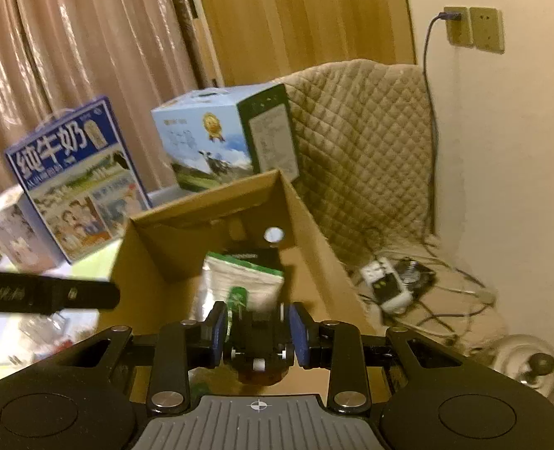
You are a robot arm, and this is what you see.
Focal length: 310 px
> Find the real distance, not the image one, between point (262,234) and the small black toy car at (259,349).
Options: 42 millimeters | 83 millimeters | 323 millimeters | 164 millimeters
323 millimeters
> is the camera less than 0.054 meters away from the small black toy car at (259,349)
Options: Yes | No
No
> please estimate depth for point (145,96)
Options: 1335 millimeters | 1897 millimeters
1335 millimeters
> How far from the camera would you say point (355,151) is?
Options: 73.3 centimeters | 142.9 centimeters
73.3 centimeters
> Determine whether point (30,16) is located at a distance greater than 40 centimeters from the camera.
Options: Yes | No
Yes
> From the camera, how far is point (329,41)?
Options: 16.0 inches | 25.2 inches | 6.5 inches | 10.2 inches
25.2 inches
